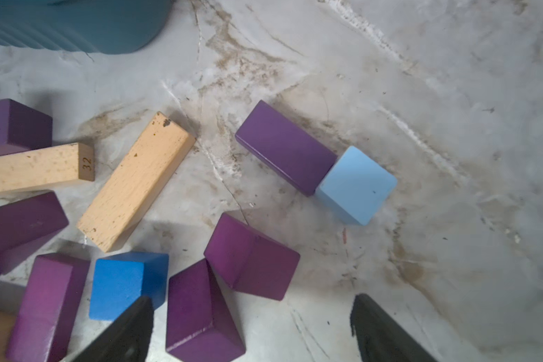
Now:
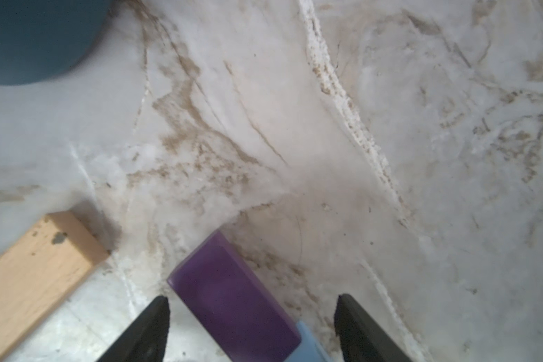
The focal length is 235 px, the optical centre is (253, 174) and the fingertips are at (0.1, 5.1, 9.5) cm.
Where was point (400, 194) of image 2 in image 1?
[400, 52]
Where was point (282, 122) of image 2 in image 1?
[294, 30]
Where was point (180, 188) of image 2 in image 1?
[233, 89]
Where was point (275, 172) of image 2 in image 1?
[296, 63]
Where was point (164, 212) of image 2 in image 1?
[225, 107]
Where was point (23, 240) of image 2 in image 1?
[148, 128]
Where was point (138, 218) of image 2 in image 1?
[209, 114]
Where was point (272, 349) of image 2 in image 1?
[318, 165]
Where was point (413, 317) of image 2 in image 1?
[437, 141]
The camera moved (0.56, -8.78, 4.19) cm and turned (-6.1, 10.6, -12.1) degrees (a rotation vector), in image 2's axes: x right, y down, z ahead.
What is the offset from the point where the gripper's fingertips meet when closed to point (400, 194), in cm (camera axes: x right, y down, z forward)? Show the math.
In image 1: (400, 52)
Lens distortion: small, but non-square pixels can throw off triangulation
Depth by eye ≈ 13.2 cm
Right of the camera = (x - centre x) · depth / focal length = (400 - 253) · 13.2 / 235 = 8.3 cm
Down from the camera = (y - centre y) · depth / focal length = (194 - 174) · 13.2 / 235 = 1.1 cm
From the fingertips = (right, down, depth) - fingertips = (8.3, 1.1, 13.2) - (0.1, 5.1, 9.5) = (8.2, -4.0, 3.7) cm
Between the fingers? no
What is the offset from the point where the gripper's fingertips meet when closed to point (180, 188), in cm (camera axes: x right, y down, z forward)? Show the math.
In image 1: (233, 89)
Lens distortion: small
With the camera's turn undone = (233, 89) rotated by (6.1, -10.6, 12.1) degrees = (209, 49)
Disparity in y = 49 - 188 = -139 px
Pixels from centre = 49 - 174 = -125 px
Depth = (focal length · move down - pixels from centre · move ahead) / disparity = (235 · (-8.78) - (-125) · 4.19) / (-139) = (-2063.3 - (-523.75)) / (-139) = -1539.55 / (-139) = 11.1 cm
Right of the camera = (x - centre x) · depth / focal length = (180 - 253) · 11.1 / 235 = -3.4 cm
Down from the camera = (y - centre y) · depth / focal length = (188 - 174) · 11.1 / 235 = 0.7 cm
From the fingertips = (right, down, depth) - fingertips = (-3.4, 0.7, 11.1) - (0.1, 5.1, 9.5) = (-3.5, -4.4, 1.6) cm
Between the fingers? no
